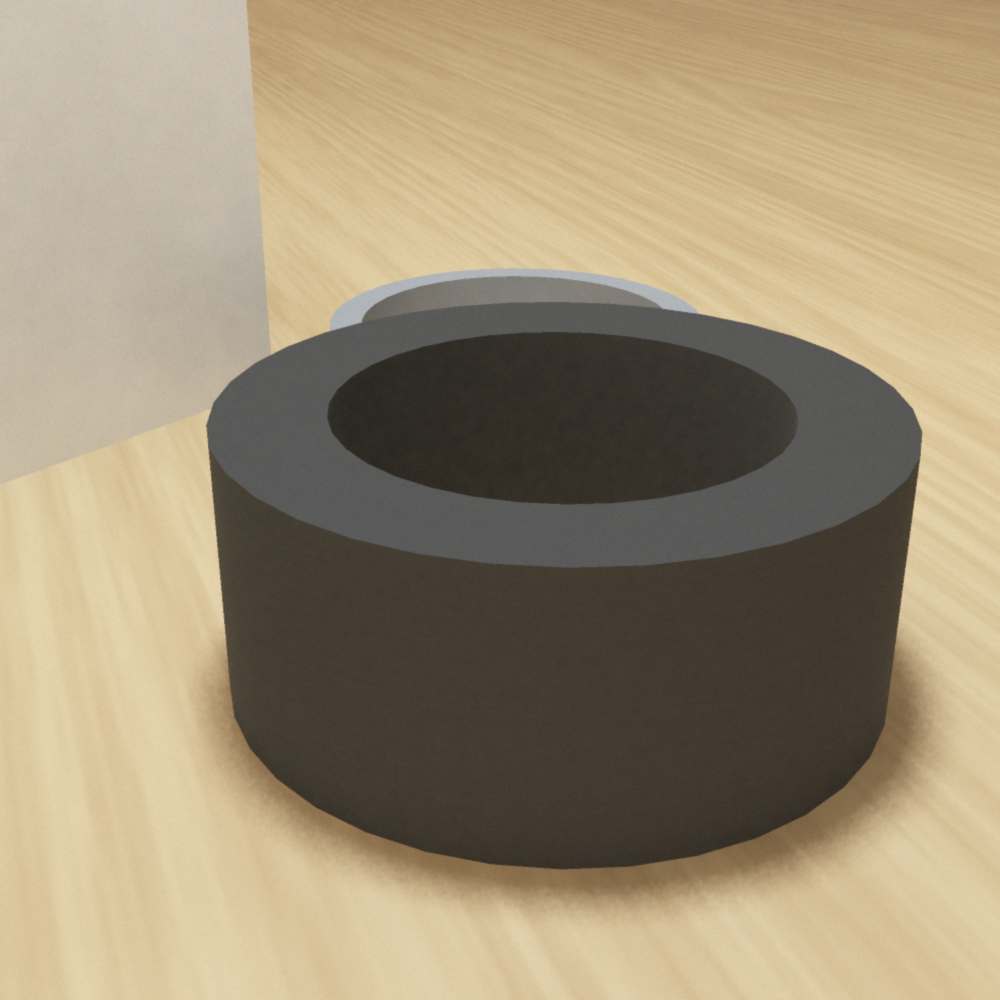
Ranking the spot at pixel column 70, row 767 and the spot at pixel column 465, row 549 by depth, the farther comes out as the spot at pixel column 70, row 767.
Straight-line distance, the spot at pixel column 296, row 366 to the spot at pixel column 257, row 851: 8.6 cm.
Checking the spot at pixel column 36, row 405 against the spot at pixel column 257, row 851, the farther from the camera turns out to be the spot at pixel column 36, row 405.
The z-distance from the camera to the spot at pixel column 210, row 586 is 28.0 cm.
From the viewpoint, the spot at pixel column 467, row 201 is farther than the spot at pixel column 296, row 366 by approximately 31.7 cm.
